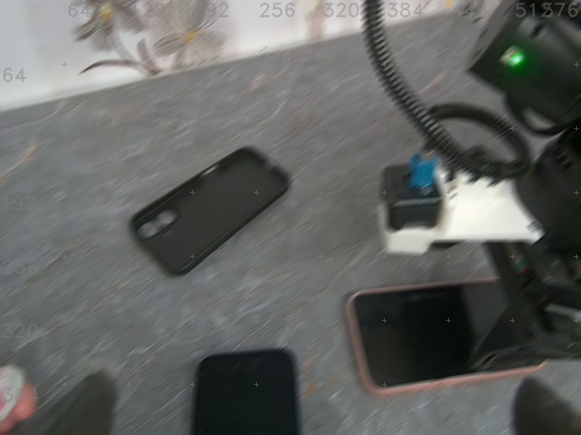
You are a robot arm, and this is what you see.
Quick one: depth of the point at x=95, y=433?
about 0.096 m
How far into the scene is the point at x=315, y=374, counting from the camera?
about 0.311 m
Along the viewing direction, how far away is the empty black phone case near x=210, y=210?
about 0.391 m
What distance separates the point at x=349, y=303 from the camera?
about 0.333 m
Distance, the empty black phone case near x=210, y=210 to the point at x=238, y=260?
about 0.058 m
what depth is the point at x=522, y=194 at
about 0.241 m
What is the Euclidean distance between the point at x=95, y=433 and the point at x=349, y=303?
about 0.255 m
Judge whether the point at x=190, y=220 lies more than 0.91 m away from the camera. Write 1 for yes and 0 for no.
0
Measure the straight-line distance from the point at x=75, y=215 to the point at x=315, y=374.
about 0.254 m
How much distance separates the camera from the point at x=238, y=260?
about 0.365 m
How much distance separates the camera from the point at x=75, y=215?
about 0.383 m
